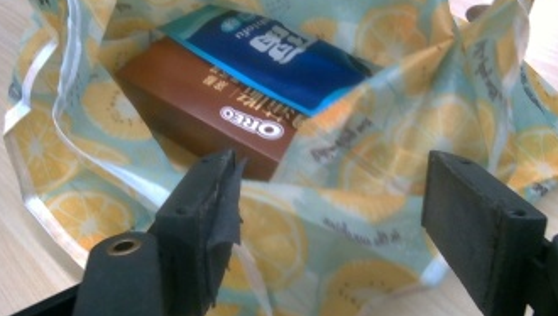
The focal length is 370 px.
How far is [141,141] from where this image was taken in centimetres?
20.6

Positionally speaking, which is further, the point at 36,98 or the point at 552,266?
the point at 36,98

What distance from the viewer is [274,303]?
154 mm

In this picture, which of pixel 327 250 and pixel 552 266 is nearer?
pixel 552 266

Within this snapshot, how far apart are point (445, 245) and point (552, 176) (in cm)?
16.9

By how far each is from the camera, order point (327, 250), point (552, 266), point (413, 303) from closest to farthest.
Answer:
point (552, 266)
point (327, 250)
point (413, 303)

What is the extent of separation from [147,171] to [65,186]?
0.051m

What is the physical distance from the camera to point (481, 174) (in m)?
0.084

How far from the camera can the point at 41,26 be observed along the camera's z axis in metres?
0.202

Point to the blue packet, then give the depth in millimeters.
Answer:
(278, 53), 242 millimeters

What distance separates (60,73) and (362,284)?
183 mm

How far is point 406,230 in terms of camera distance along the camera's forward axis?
0.149 metres

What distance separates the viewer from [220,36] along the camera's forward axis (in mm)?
257

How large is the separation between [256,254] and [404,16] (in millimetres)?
133

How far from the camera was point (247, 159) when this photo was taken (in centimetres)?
21.0

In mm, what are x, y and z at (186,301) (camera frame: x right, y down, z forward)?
(-18, 28, 73)

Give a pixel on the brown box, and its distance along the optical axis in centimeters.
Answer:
(202,112), 22.2 centimeters

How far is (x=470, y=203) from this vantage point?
7.9cm

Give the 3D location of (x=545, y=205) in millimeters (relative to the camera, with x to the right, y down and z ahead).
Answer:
(167, 30, 222)
